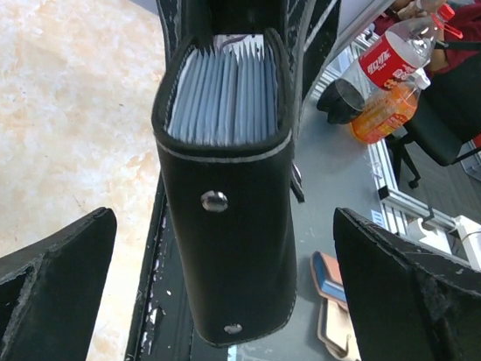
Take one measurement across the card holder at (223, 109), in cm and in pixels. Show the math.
Actual size ≈ 3.1 cm
Opposite edges: (168, 199), (291, 176)
Size in pixels = √((291 - 168)² + (199 - 176)²) = 125 px
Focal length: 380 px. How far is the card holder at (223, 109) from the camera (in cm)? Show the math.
Distance = focal length · actual size / size in pixels = 380 · 3.1 / 125 = 9.4 cm
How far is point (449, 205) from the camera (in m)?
3.018
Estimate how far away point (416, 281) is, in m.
0.084
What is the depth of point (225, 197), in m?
0.090
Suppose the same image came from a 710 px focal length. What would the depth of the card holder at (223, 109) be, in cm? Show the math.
Distance = focal length · actual size / size in pixels = 710 · 3.1 / 125 = 17.6 cm
